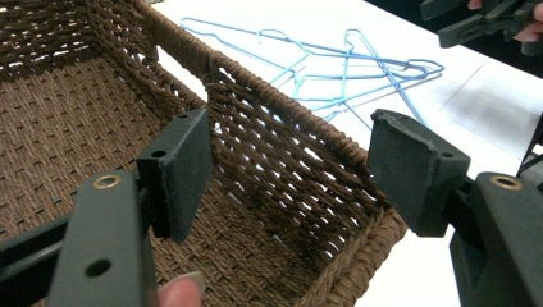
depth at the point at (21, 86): 28.5 centimetres
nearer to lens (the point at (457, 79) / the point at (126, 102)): the point at (126, 102)
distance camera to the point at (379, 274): 21.7 centimetres
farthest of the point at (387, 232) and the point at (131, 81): the point at (131, 81)
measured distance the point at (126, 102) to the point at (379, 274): 29.1 centimetres
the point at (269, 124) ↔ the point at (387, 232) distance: 9.4 centimetres
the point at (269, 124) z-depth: 17.2 centimetres
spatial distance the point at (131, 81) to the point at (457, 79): 47.0 centimetres
